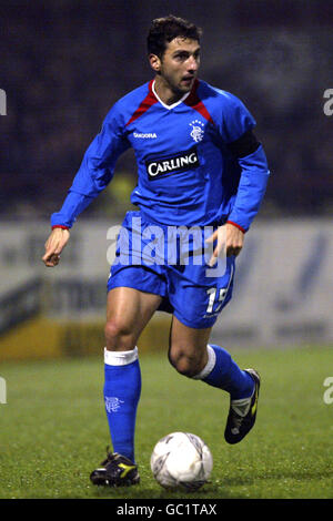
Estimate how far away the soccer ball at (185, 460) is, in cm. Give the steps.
Opposite edges: (150, 460), (213, 460)
Real span ≈ 24.7 cm
Apparent span = 213 - 150 = 63 px
Focal length ≈ 1810 px
Depth = focal length × real span / apparent span = 1810 × 24.7 / 63 = 709.6 cm
